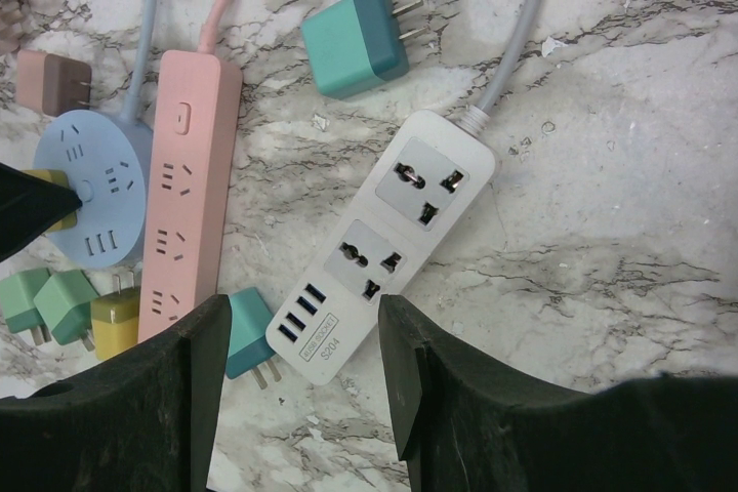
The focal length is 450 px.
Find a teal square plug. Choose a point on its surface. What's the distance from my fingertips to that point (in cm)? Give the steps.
Where the fingertips would meet: pixel (305, 304), depth: about 14.9 cm
Teal square plug: pixel (355, 41), depth: about 21.8 cm
Ahead = object depth - fingertip depth = 21.8 - 14.9 = 6.9 cm
Right of the fingertips: about 2.1 cm
Down from the fingertips: about -12.0 cm
Total distance = sqrt(ahead^2 + right^2 + down^2) = sqrt(6.9^2 + 2.1^2 + (-12.0)^2) = 14.0 cm
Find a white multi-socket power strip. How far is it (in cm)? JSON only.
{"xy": [380, 241], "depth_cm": 22.6}
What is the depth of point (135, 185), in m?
0.28
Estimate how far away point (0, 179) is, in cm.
25.4
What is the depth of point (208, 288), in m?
0.30
